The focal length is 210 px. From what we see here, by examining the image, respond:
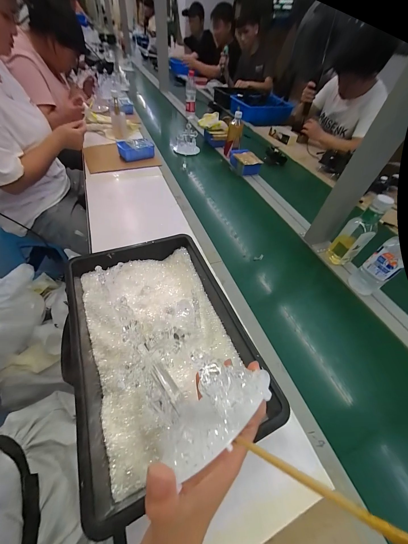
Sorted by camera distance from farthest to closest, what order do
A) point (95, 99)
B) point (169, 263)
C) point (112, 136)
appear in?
1. point (95, 99)
2. point (112, 136)
3. point (169, 263)

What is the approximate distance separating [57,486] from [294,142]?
1.63 metres

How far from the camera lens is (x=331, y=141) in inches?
49.74

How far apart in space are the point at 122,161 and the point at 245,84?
1474mm

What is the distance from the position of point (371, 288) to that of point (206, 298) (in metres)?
0.45

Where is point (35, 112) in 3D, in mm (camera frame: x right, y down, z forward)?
(-603, -570, 749)

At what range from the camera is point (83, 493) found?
0.23 meters

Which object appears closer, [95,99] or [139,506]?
[139,506]

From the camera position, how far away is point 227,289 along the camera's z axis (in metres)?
0.55

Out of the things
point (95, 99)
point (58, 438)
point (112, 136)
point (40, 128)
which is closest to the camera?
point (58, 438)

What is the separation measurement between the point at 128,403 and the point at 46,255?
1.47 m

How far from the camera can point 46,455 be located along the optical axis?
33.8 cm

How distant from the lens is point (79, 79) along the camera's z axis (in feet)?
5.72

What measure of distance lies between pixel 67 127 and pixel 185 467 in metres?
1.06

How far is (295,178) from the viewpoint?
112.9 centimetres

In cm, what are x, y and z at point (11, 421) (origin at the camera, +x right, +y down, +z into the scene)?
(-35.3, 27.4, 38.4)

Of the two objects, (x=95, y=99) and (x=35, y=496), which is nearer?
(x=35, y=496)

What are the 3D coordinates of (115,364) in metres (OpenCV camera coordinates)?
(-0.160, 0.167, 0.380)

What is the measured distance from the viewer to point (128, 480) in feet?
0.94

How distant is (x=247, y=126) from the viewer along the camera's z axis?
4.425ft

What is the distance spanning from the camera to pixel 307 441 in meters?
0.34

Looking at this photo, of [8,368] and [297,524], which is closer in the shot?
[297,524]

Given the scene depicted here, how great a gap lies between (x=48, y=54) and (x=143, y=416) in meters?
1.89
